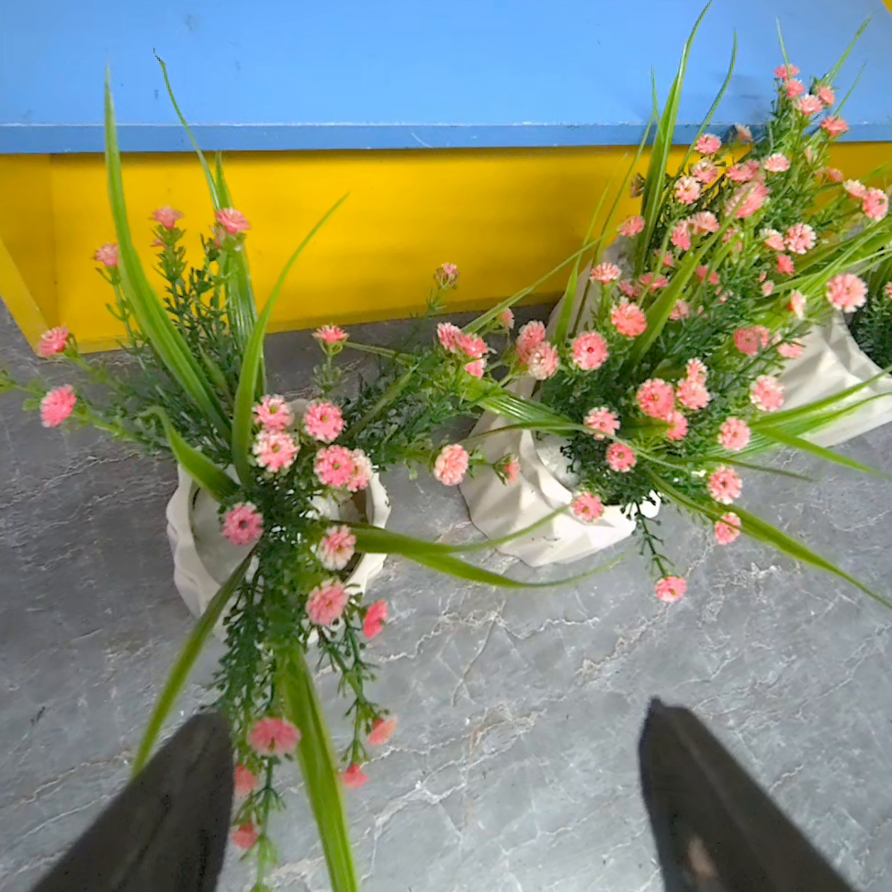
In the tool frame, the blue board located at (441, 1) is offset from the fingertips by 0.3 inches right, 4.4 inches up and 10.3 inches forward.
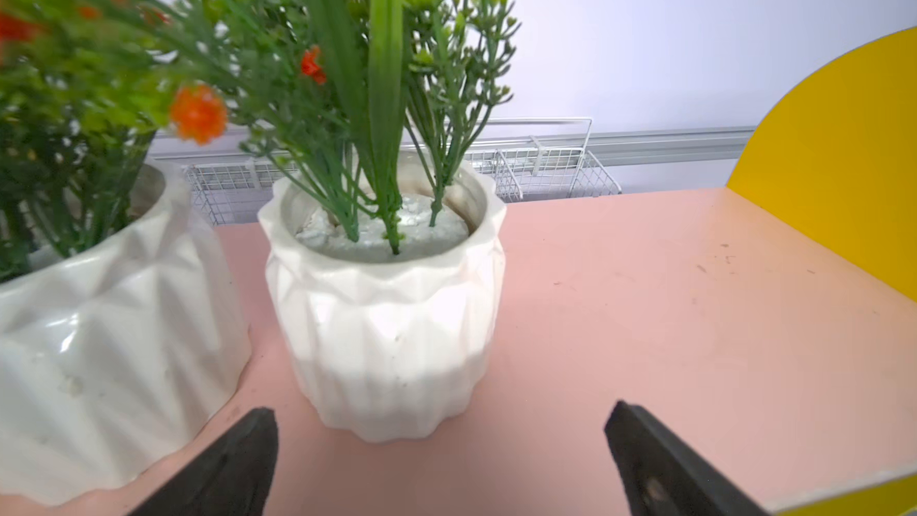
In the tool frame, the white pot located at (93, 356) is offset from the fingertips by 3.8 inches left, 0.5 inches up and 0.4 inches forward.
